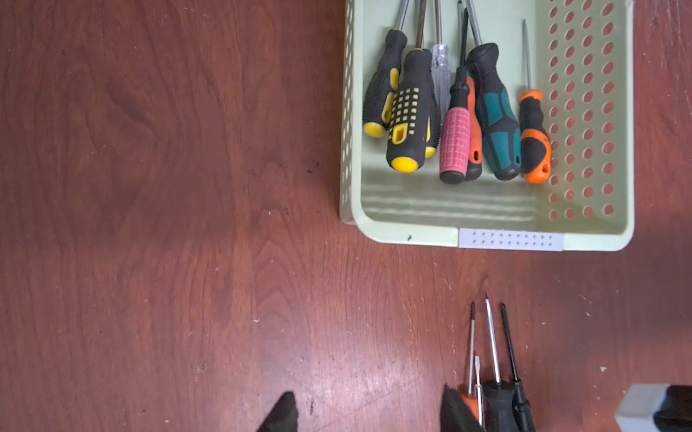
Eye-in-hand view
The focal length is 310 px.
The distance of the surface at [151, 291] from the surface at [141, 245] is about 30 millimeters.
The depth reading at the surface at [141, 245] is 224 millimeters.
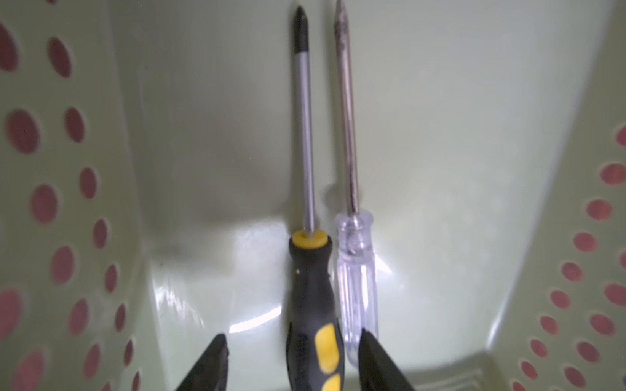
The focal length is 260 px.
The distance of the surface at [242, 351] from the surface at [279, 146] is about 100 millimeters.
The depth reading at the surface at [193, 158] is 95 millimeters.
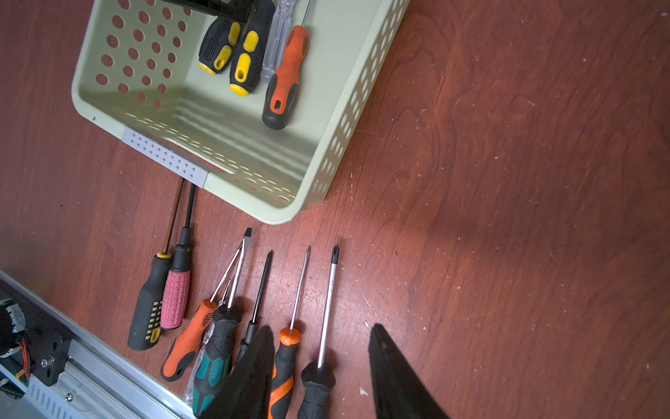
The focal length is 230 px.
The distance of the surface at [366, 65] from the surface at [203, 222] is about 211 millimeters.
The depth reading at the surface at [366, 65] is 131 millimeters.
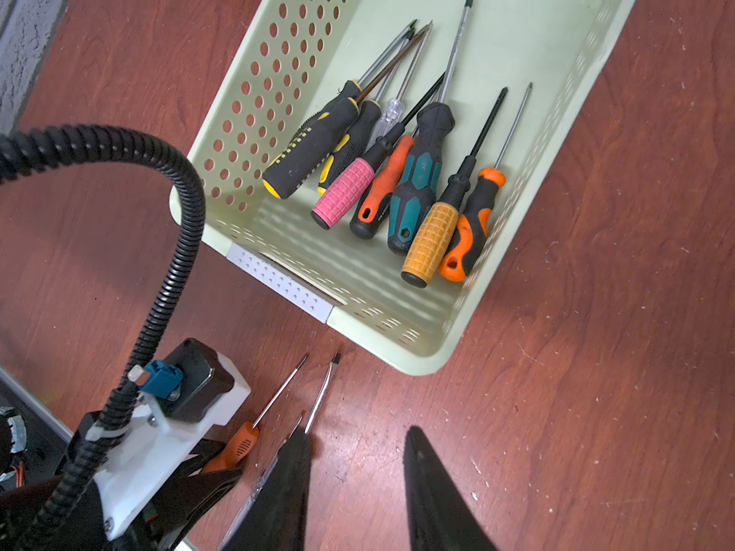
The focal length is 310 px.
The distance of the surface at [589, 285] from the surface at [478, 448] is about 131 millimeters.
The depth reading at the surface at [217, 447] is 262 millimeters.
